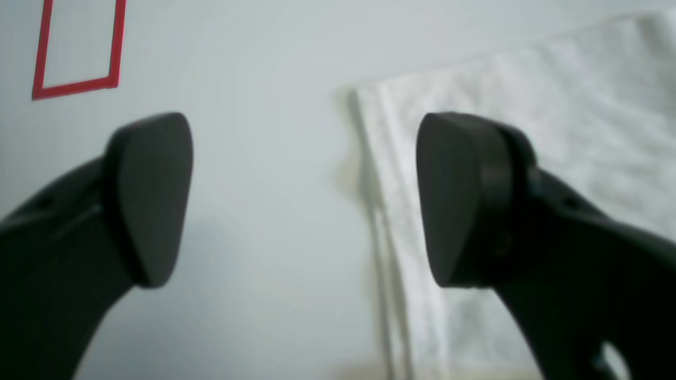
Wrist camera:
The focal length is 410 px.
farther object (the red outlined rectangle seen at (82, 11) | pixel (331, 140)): the red outlined rectangle seen at (82, 11)
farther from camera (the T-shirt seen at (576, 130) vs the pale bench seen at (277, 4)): the pale bench
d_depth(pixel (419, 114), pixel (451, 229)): 0.156 m
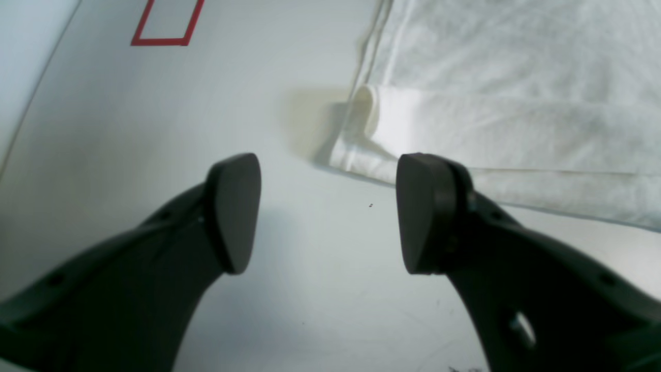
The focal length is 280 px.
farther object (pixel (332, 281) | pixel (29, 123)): pixel (29, 123)
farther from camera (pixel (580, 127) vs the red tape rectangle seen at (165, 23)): the red tape rectangle seen at (165, 23)
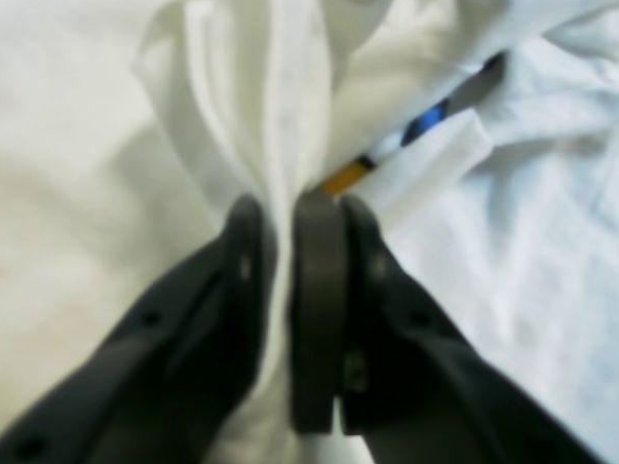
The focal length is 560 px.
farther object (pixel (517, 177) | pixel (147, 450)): pixel (517, 177)
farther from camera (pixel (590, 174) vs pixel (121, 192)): pixel (590, 174)
